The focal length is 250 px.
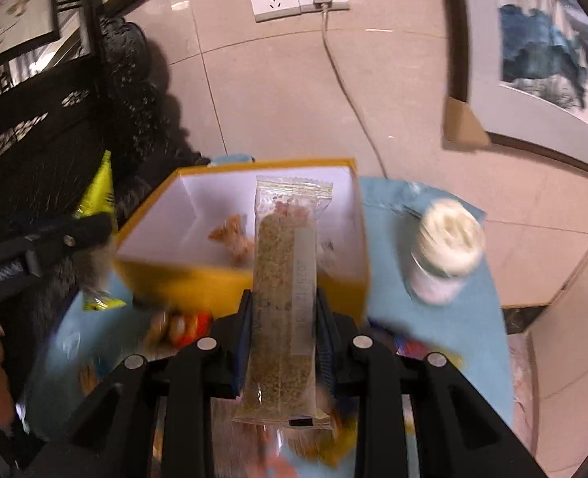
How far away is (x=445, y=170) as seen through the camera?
44.7 cm

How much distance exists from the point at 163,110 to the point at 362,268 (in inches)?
18.96

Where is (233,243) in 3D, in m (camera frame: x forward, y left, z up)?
(0.403, 0.100, -0.007)

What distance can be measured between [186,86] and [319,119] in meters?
0.305

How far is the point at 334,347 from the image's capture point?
77 mm

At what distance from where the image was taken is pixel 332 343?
79mm

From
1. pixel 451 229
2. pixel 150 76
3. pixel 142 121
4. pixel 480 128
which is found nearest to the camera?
pixel 451 229

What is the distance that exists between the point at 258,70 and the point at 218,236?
0.327 meters

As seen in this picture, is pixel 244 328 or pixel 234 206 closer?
pixel 244 328

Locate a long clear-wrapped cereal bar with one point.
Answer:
(284, 292)

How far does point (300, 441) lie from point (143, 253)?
0.336m

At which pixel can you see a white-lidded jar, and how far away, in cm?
(446, 247), 21.9 cm

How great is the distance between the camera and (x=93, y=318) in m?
0.319

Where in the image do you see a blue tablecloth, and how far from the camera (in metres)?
(462, 324), 0.262 metres

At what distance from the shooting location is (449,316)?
0.277 m

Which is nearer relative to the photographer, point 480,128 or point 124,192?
point 480,128

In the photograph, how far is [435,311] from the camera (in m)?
0.287

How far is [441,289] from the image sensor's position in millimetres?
249

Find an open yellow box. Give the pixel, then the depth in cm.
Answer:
[191,280], 24.0 cm

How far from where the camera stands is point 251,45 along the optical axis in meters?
0.359

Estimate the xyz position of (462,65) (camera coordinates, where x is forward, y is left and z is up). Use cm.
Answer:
(26.3, -28.4, 28.3)
